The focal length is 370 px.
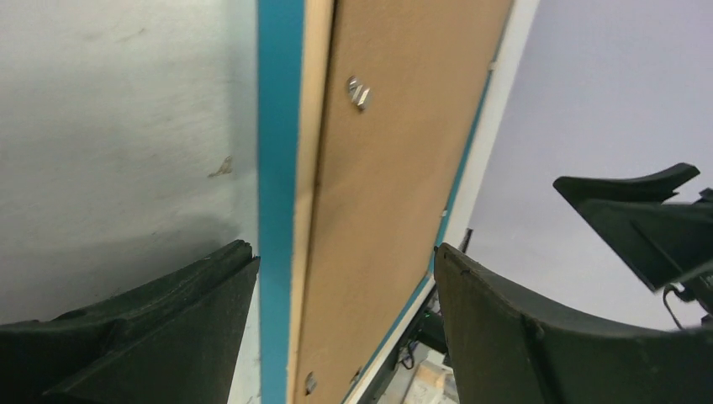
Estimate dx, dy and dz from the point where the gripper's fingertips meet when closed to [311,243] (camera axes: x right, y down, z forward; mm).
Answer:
(-16, 2, 33)

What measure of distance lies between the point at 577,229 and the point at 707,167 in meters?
0.224

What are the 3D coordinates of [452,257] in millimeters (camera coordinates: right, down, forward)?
(33, 17, 123)

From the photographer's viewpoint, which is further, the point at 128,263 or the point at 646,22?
the point at 646,22

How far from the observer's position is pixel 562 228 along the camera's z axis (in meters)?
0.756

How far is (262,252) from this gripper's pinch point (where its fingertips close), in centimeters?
4.4

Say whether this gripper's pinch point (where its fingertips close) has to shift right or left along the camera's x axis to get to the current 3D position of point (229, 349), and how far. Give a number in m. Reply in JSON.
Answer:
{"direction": "left", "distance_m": 0.036}

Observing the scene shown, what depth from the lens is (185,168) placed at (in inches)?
4.69

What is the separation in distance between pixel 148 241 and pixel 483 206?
0.804 meters

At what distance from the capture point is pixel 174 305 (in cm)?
8.5

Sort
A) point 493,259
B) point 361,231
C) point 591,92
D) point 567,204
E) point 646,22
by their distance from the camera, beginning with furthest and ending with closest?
1. point 493,259
2. point 567,204
3. point 591,92
4. point 646,22
5. point 361,231

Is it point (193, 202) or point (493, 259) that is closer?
point (193, 202)

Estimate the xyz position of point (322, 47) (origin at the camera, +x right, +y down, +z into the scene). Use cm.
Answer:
(-1.2, -5.9, 13.5)

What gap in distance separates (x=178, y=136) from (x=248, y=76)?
0.033m

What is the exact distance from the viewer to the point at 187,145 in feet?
0.383

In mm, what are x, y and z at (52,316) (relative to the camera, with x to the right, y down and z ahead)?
(-83, 30, 99)

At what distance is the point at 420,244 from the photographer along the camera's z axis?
0.448 m

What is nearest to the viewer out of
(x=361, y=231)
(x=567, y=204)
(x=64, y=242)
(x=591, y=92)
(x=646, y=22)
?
(x=64, y=242)

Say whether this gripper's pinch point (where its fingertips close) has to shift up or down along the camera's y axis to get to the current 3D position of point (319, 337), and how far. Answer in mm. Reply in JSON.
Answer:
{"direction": "down", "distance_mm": 69}

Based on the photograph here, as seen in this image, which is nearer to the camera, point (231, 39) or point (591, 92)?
point (231, 39)

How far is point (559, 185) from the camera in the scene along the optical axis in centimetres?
36.3

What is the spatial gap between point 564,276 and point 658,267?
58.2 centimetres

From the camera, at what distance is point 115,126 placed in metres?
0.095

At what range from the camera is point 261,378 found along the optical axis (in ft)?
0.709

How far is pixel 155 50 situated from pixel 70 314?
0.068 meters

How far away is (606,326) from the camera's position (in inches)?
2.59

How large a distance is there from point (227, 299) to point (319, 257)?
3.20 inches
